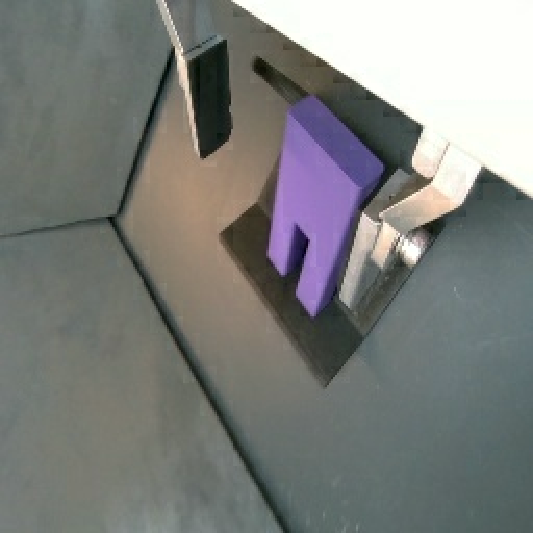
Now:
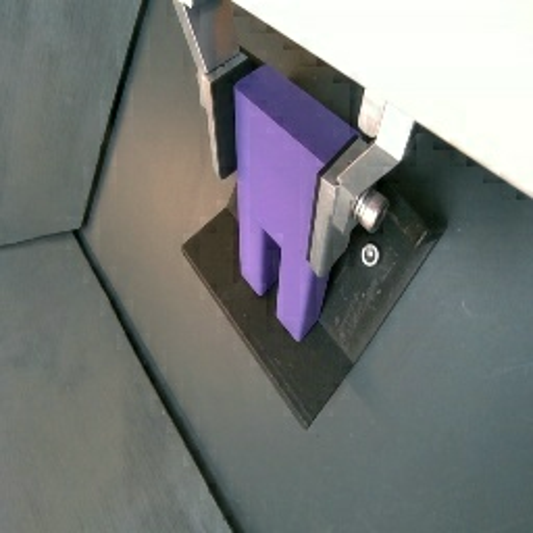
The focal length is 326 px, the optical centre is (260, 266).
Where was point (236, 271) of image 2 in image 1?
[266, 257]
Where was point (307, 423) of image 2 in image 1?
[325, 384]
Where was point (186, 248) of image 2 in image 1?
[222, 236]
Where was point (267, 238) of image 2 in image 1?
[297, 230]
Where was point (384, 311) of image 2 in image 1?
[391, 294]
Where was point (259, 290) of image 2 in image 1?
[283, 272]
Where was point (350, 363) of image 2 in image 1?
[361, 337]
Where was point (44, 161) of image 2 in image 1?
[88, 153]
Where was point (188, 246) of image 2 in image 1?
[223, 234]
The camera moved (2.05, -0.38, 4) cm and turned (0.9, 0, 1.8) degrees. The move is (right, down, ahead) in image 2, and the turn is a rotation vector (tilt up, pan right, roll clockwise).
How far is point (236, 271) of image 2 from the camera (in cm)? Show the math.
In image 1: (266, 257)
Lens distortion: small
Without the rotation = (266, 257) rotated by (-0.9, 0, -1.8) degrees = (266, 262)
Disparity in x = 266 − 236 = 30 px
Pixels from centre = 266 − 260 = 6 px
Depth = (focal length × move right − pixels from centre × move ahead) ÷ disparity = (326 × 2.05 − 6 × 4) ÷ 30 = (668.3 − 24) ÷ 30 = 644.3 ÷ 30 = 21.5 cm
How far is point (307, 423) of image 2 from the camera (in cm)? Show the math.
In image 1: (325, 384)
Lens distortion: small, but non-square pixels can throw off triangulation
Estimated depth ≈ 17.8 cm
